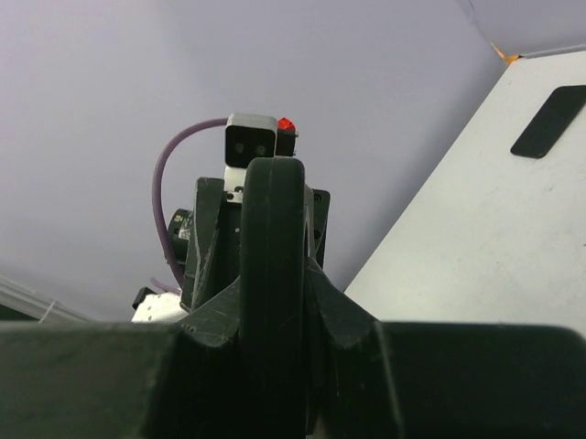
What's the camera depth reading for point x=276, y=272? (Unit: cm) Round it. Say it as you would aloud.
Eight centimetres
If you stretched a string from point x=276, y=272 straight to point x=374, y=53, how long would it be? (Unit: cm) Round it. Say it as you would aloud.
Eighty-one centimetres
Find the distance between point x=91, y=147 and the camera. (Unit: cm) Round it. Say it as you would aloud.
Sixty-eight centimetres
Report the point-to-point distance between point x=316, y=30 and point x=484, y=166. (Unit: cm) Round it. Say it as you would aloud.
Forty-four centimetres
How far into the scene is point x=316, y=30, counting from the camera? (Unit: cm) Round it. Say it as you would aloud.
Seventy-three centimetres
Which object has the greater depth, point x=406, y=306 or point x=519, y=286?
Point x=406, y=306
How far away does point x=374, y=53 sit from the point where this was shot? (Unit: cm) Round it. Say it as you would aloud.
Seventy-eight centimetres
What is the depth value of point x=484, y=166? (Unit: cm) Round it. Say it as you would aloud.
Seventy-two centimetres
